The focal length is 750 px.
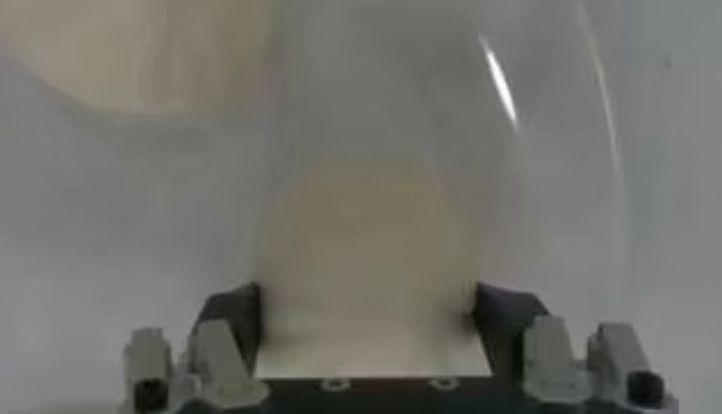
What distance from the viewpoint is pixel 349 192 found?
23.6cm

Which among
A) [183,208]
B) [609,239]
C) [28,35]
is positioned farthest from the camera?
[609,239]

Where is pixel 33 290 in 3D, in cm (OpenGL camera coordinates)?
(-9.3, -2.3, -21.2)

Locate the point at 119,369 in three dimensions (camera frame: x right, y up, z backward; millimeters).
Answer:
(-71, -47, -222)

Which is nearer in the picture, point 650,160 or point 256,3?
point 256,3

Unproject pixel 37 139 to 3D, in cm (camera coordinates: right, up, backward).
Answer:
(-9.1, 1.9, -20.6)

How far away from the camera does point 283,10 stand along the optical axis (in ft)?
0.716

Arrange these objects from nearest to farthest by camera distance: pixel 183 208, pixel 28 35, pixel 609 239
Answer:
pixel 28 35
pixel 183 208
pixel 609 239

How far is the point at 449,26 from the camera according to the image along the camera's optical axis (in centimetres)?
22.4

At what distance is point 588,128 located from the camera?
233mm

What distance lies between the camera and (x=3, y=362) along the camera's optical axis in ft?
0.697

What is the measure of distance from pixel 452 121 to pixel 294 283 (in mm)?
69

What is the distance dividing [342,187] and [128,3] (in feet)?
0.277

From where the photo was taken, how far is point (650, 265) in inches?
10.78

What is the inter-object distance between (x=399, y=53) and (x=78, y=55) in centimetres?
9.4

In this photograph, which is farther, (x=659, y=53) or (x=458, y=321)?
(x=659, y=53)

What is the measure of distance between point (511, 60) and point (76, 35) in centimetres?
12.7

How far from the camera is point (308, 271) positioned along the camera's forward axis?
23.1 centimetres

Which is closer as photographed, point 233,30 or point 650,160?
point 233,30

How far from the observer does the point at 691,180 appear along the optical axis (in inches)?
10.81

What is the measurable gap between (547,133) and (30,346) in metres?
0.165

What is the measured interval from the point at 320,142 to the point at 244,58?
0.112 feet

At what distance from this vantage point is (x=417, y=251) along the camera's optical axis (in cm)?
23.4
